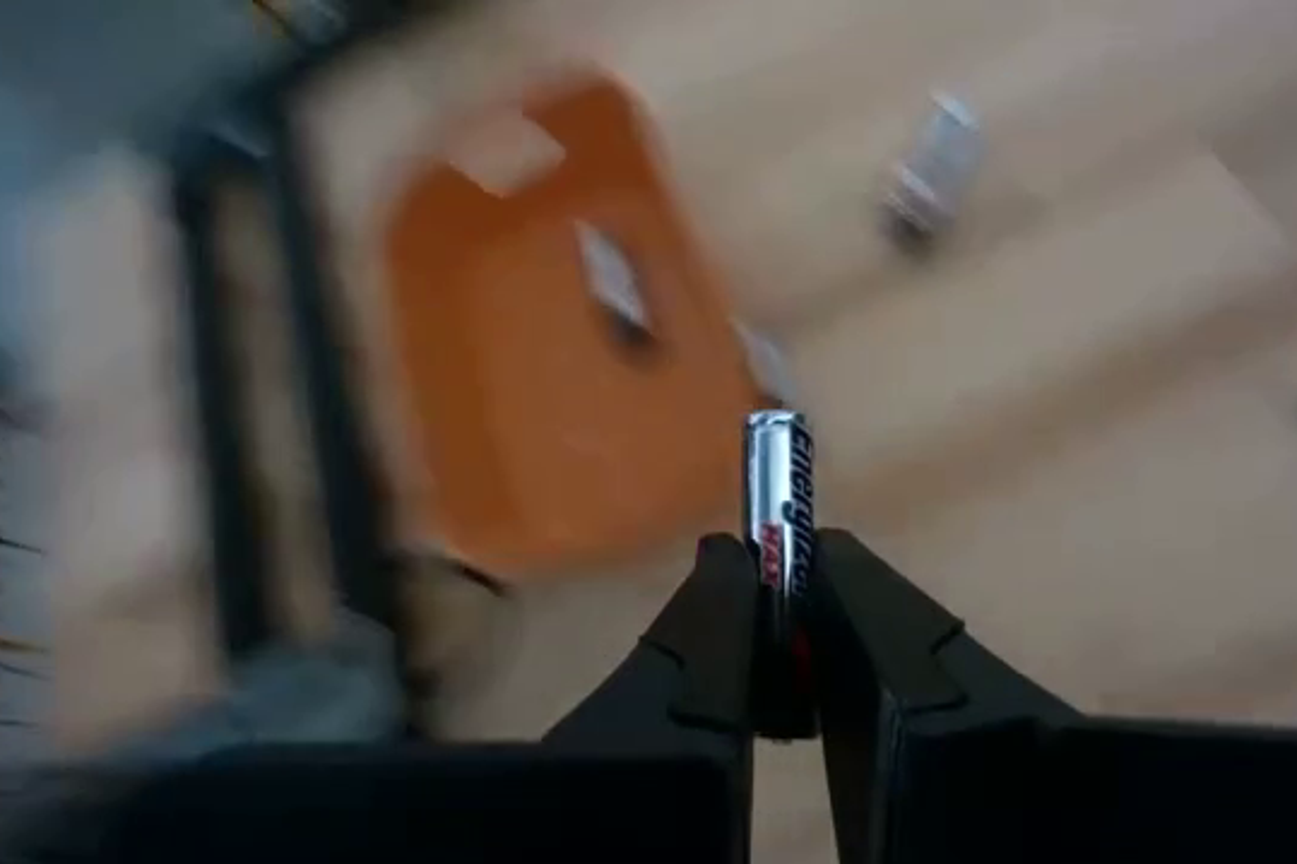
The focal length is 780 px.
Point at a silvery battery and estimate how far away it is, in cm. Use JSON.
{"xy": [934, 169], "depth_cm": 26.8}
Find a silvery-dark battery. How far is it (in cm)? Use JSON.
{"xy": [780, 446], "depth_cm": 9.5}
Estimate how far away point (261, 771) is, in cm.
3.6
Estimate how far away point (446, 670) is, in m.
0.273
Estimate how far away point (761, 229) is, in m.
0.284
